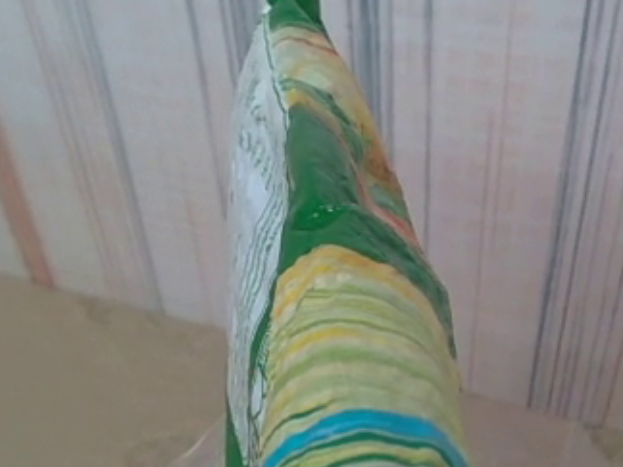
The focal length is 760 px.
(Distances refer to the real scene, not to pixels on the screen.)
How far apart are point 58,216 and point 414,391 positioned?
663mm

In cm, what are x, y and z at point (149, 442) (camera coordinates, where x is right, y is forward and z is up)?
(-12.5, 57.9, -16.2)

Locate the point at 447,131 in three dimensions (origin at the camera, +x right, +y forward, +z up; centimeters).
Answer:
(8.5, 47.6, 6.3)

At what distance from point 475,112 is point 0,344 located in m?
0.476

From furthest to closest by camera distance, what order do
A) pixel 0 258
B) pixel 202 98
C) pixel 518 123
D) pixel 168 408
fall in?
pixel 0 258, pixel 168 408, pixel 202 98, pixel 518 123

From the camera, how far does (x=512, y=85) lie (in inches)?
17.38

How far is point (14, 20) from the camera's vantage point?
57.9 centimetres

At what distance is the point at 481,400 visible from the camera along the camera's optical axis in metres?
0.584

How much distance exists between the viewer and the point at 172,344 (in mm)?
668

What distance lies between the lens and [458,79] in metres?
0.454

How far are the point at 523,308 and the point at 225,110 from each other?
251mm

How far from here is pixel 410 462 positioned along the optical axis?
0.066 meters

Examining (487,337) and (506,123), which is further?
(487,337)

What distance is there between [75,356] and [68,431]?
0.288ft

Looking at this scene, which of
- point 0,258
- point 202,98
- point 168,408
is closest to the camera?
point 202,98

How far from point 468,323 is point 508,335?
1.20 inches

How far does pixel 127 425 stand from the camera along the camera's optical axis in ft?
1.954

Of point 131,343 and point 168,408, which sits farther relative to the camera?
point 131,343

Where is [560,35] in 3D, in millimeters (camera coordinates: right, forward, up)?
(135, 414, 107)

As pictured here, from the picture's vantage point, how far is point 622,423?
1.783ft

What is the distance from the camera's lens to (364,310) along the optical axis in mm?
75

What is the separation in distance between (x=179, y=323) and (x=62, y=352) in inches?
4.15

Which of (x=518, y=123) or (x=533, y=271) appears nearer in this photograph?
(x=518, y=123)
